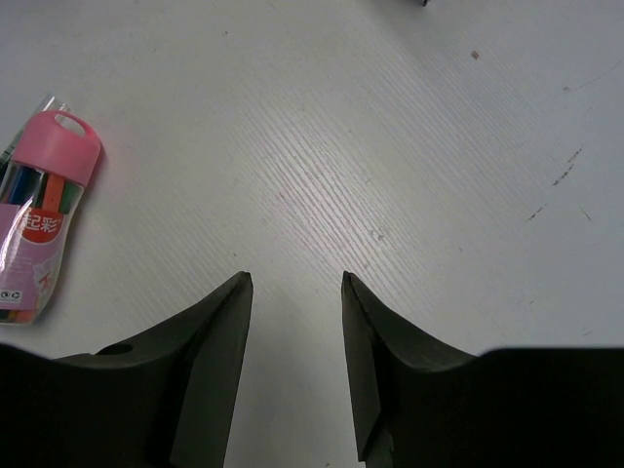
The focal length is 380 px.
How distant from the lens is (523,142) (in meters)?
0.28

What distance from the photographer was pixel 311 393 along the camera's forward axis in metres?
0.26

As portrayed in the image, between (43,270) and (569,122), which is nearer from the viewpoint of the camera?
(43,270)

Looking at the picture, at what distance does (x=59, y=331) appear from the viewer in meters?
0.25

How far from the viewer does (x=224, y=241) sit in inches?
10.40

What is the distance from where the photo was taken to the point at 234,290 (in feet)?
0.40

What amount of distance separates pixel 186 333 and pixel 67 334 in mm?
220

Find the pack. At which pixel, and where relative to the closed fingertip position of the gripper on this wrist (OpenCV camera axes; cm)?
(40, 224), offset (-15.7, -2.6, 7.8)

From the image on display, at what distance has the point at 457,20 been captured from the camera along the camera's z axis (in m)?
0.29

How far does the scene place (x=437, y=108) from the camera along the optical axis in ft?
0.92

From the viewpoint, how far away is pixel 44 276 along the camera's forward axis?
23.1 cm

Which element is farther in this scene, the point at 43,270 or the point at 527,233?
the point at 527,233

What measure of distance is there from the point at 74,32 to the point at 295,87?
167 millimetres

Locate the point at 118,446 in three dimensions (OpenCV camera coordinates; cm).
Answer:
(-2.8, 3.0, 5.5)

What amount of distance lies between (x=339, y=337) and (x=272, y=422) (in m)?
0.07

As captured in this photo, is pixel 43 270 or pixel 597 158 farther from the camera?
pixel 597 158

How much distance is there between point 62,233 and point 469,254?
27.2cm

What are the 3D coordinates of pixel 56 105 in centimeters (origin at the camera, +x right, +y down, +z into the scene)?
(-18.3, -9.6, 26.9)
